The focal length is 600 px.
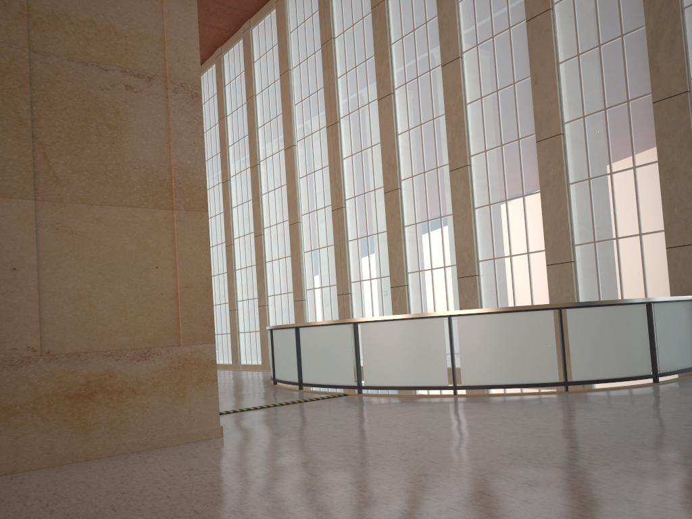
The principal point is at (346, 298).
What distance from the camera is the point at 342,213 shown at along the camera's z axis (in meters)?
24.2

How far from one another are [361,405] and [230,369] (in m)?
16.4

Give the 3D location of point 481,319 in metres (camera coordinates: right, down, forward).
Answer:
(2.77, 0.42, 12.24)

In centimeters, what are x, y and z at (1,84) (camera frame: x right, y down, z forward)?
(-450, -279, 781)

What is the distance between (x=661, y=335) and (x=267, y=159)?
21099 millimetres

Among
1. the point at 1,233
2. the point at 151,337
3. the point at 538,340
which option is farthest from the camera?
the point at 538,340

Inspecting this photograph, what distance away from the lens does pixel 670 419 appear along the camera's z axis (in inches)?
326

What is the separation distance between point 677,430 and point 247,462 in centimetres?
535

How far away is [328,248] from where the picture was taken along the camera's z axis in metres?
25.2

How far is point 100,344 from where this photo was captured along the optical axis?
833 centimetres

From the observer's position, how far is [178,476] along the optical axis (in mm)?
6789

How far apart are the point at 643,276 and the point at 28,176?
13.4 metres

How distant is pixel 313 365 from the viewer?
1508 centimetres

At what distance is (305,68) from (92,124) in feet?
64.0

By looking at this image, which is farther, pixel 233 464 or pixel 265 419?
pixel 265 419

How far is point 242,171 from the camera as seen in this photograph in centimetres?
3117

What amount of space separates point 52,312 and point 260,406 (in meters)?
5.44

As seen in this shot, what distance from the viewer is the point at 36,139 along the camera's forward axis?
8.04 meters

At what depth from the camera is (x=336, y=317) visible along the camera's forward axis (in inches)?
981

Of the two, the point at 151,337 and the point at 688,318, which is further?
the point at 688,318

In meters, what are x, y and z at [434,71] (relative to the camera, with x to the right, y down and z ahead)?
(2.98, -7.65, 20.18)

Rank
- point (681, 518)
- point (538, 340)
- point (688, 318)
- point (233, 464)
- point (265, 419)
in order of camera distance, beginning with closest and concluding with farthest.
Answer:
1. point (681, 518)
2. point (233, 464)
3. point (265, 419)
4. point (538, 340)
5. point (688, 318)

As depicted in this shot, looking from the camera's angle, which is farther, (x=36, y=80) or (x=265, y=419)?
(x=265, y=419)
